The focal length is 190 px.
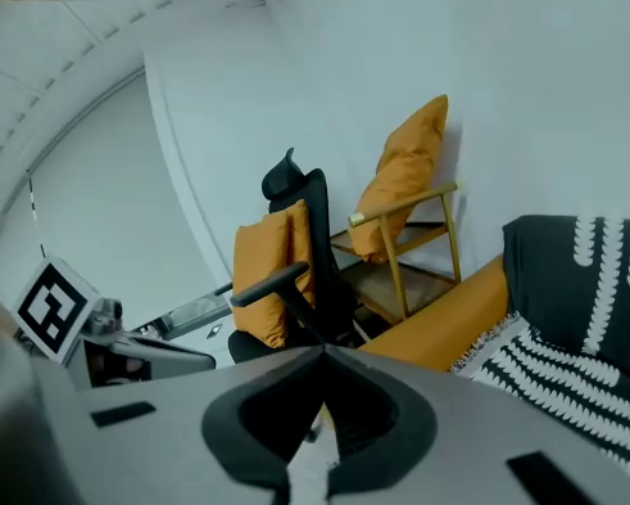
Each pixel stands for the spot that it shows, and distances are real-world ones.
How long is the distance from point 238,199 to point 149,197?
66.7cm

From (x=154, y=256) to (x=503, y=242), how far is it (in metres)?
1.767

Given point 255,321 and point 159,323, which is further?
point 159,323

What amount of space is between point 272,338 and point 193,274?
0.810 m

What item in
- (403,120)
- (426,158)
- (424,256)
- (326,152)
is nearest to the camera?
(426,158)

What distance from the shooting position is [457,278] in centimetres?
52.7

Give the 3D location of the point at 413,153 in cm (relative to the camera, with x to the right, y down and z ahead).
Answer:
(25.1, -25.5, 43.2)

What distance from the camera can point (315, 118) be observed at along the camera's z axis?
1.012 m

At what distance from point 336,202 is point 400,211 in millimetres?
677

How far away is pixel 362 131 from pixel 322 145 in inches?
10.53

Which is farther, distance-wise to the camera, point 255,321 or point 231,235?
point 231,235

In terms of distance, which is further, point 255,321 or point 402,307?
point 255,321

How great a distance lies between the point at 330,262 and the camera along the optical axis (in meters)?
0.740

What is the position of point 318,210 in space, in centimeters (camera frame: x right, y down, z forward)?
(1.4, -16.0, 72.3)

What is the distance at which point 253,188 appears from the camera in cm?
103.7

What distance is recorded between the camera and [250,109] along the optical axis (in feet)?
3.151

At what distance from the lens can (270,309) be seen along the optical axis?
2.186 ft

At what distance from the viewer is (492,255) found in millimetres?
490

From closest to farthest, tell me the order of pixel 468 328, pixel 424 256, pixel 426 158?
pixel 468 328 → pixel 426 158 → pixel 424 256

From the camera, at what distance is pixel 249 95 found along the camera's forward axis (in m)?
0.945

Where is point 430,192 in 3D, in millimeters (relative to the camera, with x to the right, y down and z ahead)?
(307, -163, 457)

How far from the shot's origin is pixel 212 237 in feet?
3.411

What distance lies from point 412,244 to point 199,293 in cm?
125.6
